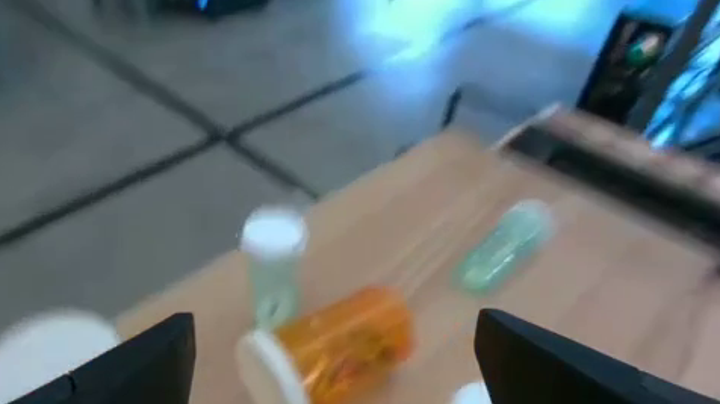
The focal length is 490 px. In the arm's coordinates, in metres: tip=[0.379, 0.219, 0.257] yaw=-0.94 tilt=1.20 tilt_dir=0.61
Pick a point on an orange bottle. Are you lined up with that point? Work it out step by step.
Orange bottle: at (322, 354)
Where the gripper would land if lowered straight down: below the image
Gap right in the image ≈ 0.005 m
Gap up in the image ≈ 0.049 m
Image right, in the arm's axes = (cos(yaw), sin(yaw)) = (cos(-0.94), sin(-0.94)) = (0.590, -0.808)
Image up, in the arm's axes = (-sin(yaw), cos(yaw)) = (0.808, 0.590)
Move = gap right × image right + gap up × image up = 0.005 × (0.590, -0.808) + 0.049 × (0.808, 0.590) = (0.043, 0.025) m
Goal = tip + move = (0.379, 0.219) + (0.043, 0.025) = (0.422, 0.244) m
Distance to move = √(0.043² + 0.025²) = 0.050 m
Lined up (within 0.02 m)? 0.050 ≥ 0.02, so no
